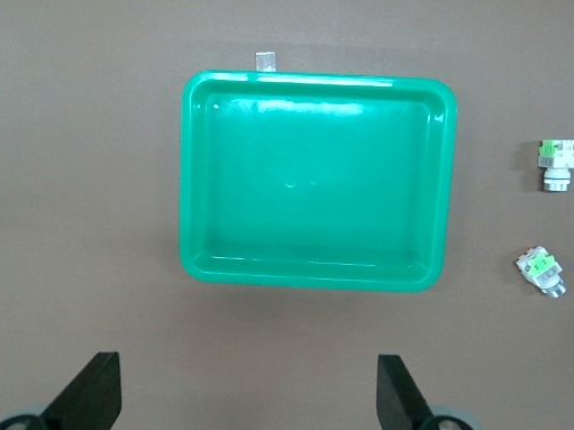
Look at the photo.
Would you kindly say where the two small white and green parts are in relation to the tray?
They are lying on the surface to the right of the tray.
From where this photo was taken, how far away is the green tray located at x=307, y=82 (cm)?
The green tray located at x=307, y=82 sits about 51.4cm away.
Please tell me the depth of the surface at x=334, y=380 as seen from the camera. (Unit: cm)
Around 61.9cm.
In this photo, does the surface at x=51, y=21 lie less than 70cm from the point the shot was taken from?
Yes.
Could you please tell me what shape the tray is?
The tray is a rectangle with rounded corners.
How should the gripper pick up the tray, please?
Grip it gently by the rim.
